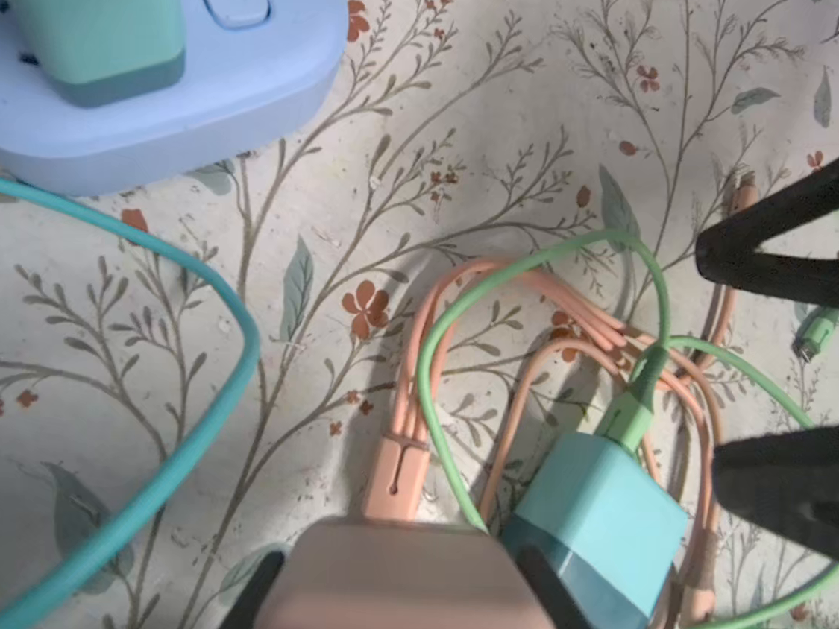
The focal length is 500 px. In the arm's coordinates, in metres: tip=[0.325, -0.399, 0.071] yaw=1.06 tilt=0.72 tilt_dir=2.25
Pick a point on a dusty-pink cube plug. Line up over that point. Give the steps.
Dusty-pink cube plug: pixel (402, 618)
Where the gripper would land: (393, 580)
Gap right in the picture ~ -0.009 m
Gap up in the picture ~ 0.005 m (as if seen from straight overhead; perspective puts the point's pixel below the landing spot)
Picture right, in the arm's axes = (cos(yaw), sin(yaw)) = (cos(1.06), sin(1.06)) = (0.489, 0.872)
Picture up, in the arm's axes = (-sin(yaw), cos(yaw)) = (-0.872, 0.489)
Move = gap right * picture right + gap up * picture up = -0.009 * (0.489, 0.872) + 0.005 * (-0.872, 0.489) = (-0.009, -0.005) m
New position = tip + move = (0.325, -0.399) + (-0.009, -0.005) = (0.316, -0.404) m
Length of the move = sqrt((-0.009)**2 + (-0.005)**2) = 0.010 m
Already lined up (within 0.02 m)? 0.010 < 0.02, so yes
